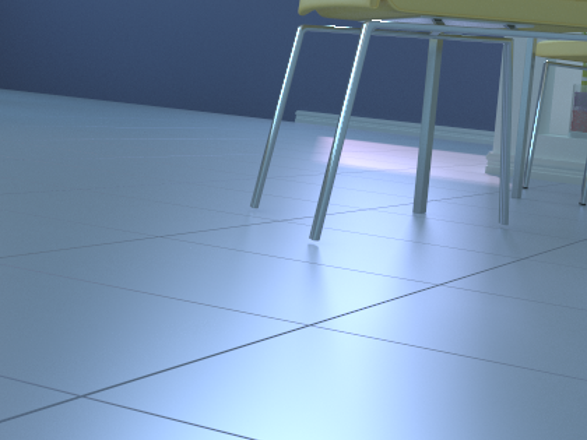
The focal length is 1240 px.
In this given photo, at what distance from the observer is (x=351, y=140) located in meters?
4.96

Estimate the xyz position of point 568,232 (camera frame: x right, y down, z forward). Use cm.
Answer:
(48, 2, 221)

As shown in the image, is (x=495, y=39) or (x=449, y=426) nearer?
(x=449, y=426)

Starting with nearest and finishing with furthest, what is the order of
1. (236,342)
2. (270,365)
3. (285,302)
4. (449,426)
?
1. (449,426)
2. (270,365)
3. (236,342)
4. (285,302)

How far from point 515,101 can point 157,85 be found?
3.44 m

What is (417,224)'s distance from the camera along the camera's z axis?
210 centimetres

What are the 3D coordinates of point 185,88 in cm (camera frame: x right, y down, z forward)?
(-59, -71, 668)

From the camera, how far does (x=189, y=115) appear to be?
597 cm

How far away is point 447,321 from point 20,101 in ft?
15.4

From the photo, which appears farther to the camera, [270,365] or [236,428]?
[270,365]

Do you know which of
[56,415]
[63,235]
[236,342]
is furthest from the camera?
[63,235]

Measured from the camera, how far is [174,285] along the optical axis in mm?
1283

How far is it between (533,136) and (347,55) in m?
3.17

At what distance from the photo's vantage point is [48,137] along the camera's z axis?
3.36 metres

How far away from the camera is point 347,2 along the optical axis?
1745mm

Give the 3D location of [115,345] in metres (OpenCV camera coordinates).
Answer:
(-0.14, 0.10, 0.99)

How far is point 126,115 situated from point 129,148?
81.9 inches

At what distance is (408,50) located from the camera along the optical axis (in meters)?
6.10

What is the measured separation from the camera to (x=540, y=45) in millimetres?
3121

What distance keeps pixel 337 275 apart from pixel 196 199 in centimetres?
73

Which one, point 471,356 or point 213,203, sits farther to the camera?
point 213,203

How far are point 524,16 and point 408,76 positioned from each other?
4.39 m

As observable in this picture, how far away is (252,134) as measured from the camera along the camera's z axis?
15.2 feet
